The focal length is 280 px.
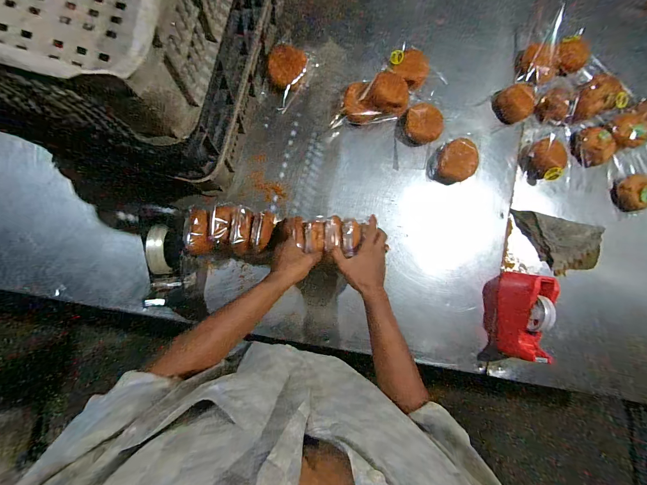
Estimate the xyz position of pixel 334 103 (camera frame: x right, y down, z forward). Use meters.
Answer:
(0.027, -0.344, 0.684)

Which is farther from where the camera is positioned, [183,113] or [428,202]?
[428,202]

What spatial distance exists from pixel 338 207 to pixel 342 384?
1.329ft

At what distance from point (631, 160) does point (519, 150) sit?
0.991 feet

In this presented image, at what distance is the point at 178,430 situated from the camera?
0.230m

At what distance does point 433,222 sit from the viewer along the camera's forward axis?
69.3 cm

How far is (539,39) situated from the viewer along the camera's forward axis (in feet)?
2.359

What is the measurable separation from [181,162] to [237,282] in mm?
287

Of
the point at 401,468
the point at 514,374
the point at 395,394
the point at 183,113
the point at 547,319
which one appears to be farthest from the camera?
the point at 514,374

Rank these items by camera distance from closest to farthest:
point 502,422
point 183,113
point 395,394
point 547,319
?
point 183,113 < point 395,394 < point 502,422 < point 547,319

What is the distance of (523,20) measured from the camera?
2.373 feet

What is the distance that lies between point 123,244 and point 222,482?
57.0 centimetres

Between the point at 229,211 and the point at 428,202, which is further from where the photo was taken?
the point at 428,202

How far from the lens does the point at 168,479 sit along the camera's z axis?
0.188 m

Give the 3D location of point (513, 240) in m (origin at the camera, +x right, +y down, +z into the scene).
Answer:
(0.496, -0.005, 0.721)

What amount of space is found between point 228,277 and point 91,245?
0.972 ft

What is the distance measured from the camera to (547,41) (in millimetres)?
717

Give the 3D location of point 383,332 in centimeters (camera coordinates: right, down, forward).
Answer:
(10.8, 16.1, 49.5)

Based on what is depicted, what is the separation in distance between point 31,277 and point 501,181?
1.119m

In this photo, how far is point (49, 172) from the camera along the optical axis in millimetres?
594

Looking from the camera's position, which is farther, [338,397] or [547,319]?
[547,319]

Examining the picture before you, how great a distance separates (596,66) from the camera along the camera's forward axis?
708 millimetres

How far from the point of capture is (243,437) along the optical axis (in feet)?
0.753
